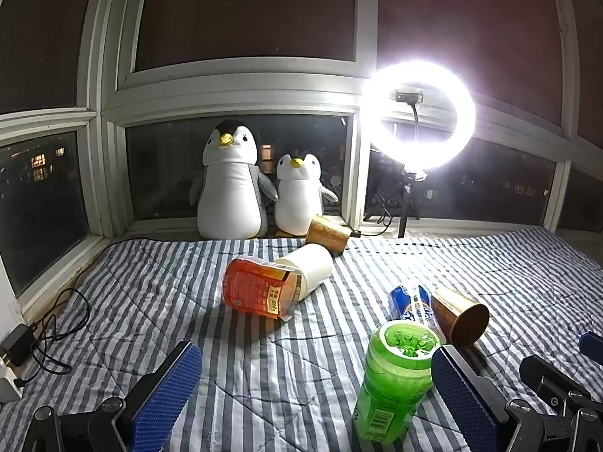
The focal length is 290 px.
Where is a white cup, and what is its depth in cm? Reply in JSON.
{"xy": [311, 265], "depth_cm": 46.1}
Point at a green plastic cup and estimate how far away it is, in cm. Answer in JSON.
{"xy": [390, 381], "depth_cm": 20.7}
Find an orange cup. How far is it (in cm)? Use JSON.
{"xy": [260, 288], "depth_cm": 38.7}
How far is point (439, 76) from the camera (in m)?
0.468
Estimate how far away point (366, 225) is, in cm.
81.4
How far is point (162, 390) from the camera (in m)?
0.078
